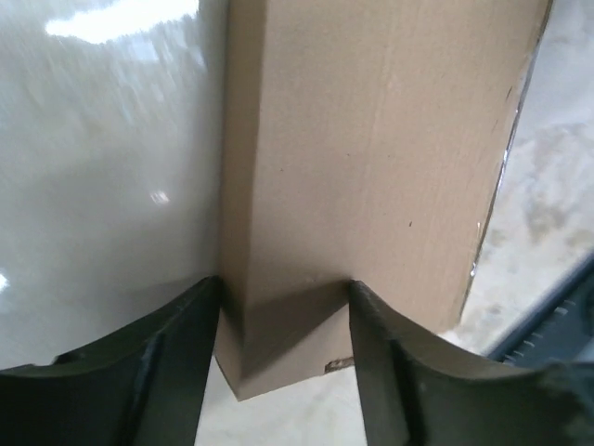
- Range to the surface at 565,119?
A. 263 mm B. 378 mm C. 182 mm D. 127 mm
- A
- What's nearer the camera in this picture, the surface at 508,208 or the surface at 286,118?
A. the surface at 508,208 B. the surface at 286,118
- B
- The box at 371,139 from the surface at 343,168, distance? A rough figure will do.
- 15 mm
- From the camera, how far is the surface at 343,168?
A. 129 mm B. 74 mm
- A
